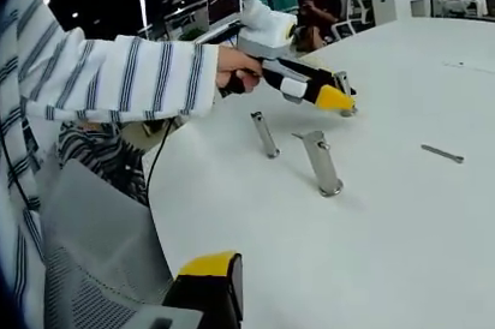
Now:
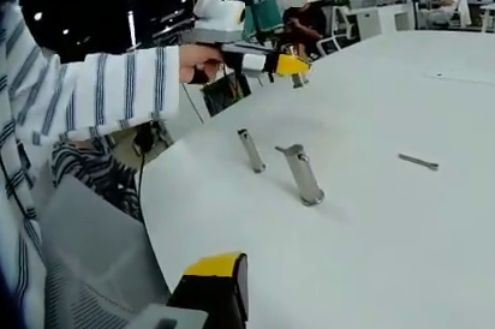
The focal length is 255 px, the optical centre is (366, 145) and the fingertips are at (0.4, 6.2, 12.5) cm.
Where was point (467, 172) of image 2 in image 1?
[489, 166]
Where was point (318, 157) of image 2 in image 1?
[338, 145]
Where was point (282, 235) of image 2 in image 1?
[297, 226]
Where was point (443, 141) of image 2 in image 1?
[464, 131]
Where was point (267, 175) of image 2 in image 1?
[281, 162]
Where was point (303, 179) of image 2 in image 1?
[322, 168]
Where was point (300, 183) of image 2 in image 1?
[319, 172]
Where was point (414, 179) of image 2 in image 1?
[433, 172]
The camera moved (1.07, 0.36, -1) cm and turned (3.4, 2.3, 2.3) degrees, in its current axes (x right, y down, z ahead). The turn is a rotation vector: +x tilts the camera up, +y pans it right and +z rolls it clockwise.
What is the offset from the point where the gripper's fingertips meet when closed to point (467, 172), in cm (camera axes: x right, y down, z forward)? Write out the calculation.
Same point in image 1: (489, 166)
Lens distortion: too large to triangulate
Depth by eye ≈ 25.8 cm
Right of the camera ≈ 10.9 cm
Down from the camera ≈ 2.8 cm
From the fingertips = (right, down, depth) − fingertips = (10.9, 2.8, 25.8) − (0.4, 6.2, 12.5) = (10.5, -3.4, 13.3) cm
Between the fingers? no
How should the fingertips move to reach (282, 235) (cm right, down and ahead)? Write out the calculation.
Same point in image 1: (297, 226)
Lens distortion: too large to triangulate
Depth by eye ≈ 22.7 cm
Right of the camera ≈ -8.1 cm
Down from the camera ≈ 8.7 cm
From the fingertips = (right, down, depth) − fingertips = (-8.1, 8.7, 22.7) − (0.4, 6.2, 12.5) = (-8.5, 2.5, 10.2) cm
Between the fingers? no
